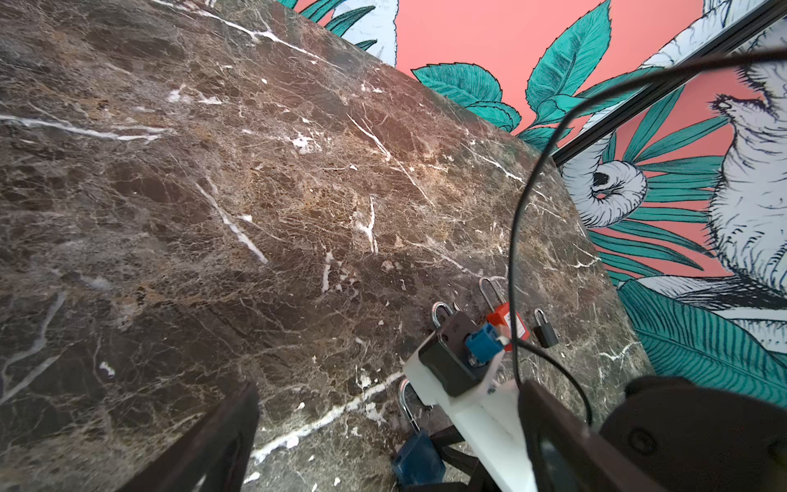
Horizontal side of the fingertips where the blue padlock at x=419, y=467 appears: right
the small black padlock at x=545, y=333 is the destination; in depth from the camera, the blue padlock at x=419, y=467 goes farther
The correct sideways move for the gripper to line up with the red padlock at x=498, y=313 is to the right.
